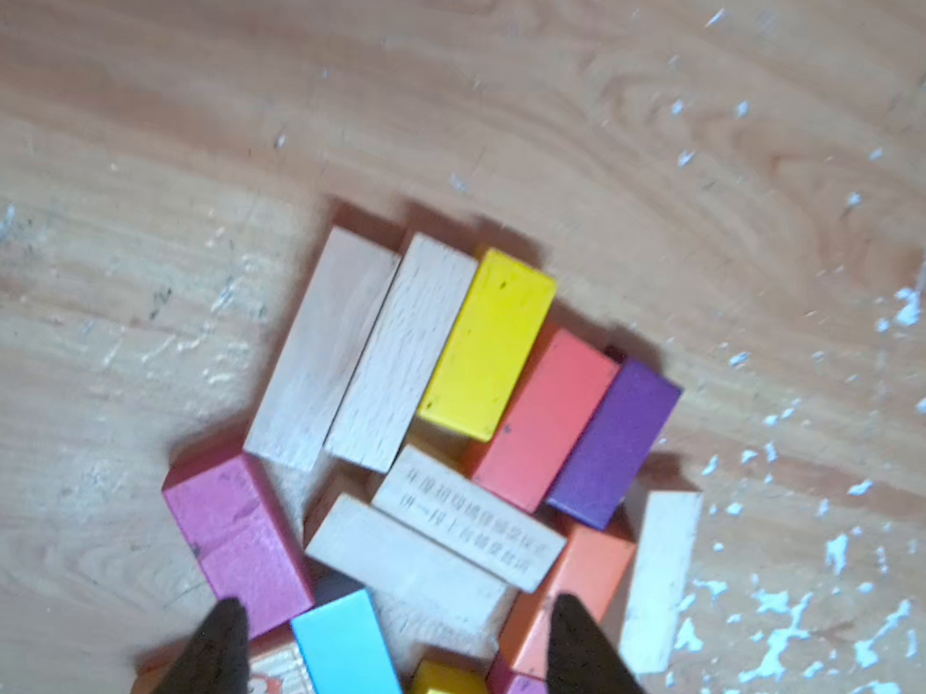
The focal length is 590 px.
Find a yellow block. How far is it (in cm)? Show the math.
Location: (512, 293)
Edge pixels: (453, 429), (523, 265)
Size in the image = sqrt((523 - 453)^2 + (429 - 265)^2) = 178 px
True size ≈ 5.9 cm
Depth = focal length * true size / size in the image = 590 * 5.9 / 178 = 19.6 cm
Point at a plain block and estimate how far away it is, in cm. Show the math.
Location: (354, 268)
Edge pixels: (275, 461), (367, 241)
Size in the image = sqrt((367 - 275)^2 + (461 - 241)^2) = 238 px
True size ≈ 7.6 cm
Depth = focal length * true size / size in the image = 590 * 7.6 / 238 = 18.8 cm
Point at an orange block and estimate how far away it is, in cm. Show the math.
Location: (512, 466)
Edge pixels: (495, 494), (585, 342)
Size in the image = sqrt((585 - 495)^2 + (494 - 342)^2) = 177 px
True size ≈ 6.1 cm
Depth = focal length * true size / size in the image = 590 * 6.1 / 177 = 20.3 cm
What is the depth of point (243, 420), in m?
0.208
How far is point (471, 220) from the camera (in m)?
0.211
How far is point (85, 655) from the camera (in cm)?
21.0
